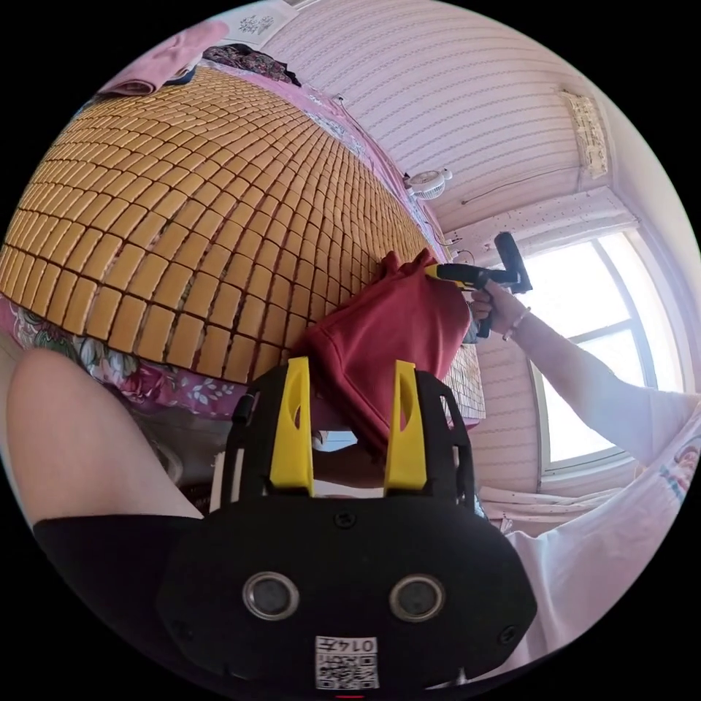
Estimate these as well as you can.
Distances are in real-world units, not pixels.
The straight-line distance between point x=333, y=185 and point x=208, y=372 is five hundred seventy-eight millimetres.
Depth comparison of point x=507, y=366 and point x=231, y=301: the farther is point x=507, y=366.
The distance between the lens and point x=333, y=185 is four hundred fifty-nine millimetres.
From where the picture was taken, point x=255, y=280 is about two hundred thirty-five millimetres away.
The distance between the lens and point x=196, y=392 is one hundred ninety millimetres.
Straight-line distance, point x=231, y=301 to point x=210, y=236: ninety-four millimetres.
